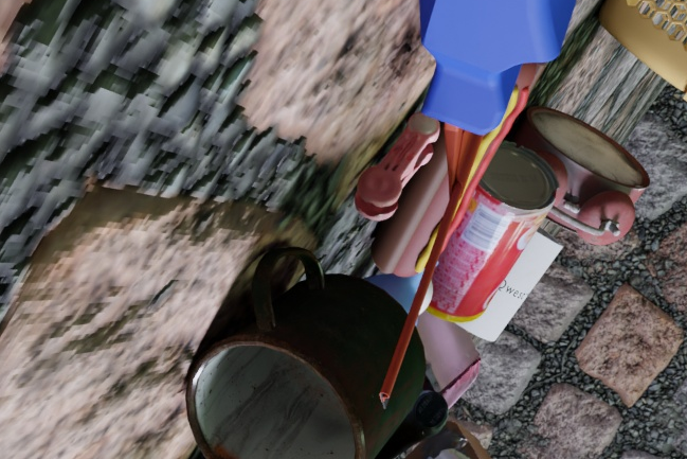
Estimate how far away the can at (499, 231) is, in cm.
69.1
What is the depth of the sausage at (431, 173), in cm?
51.6
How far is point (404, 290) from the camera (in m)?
0.616
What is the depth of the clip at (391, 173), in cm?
45.5
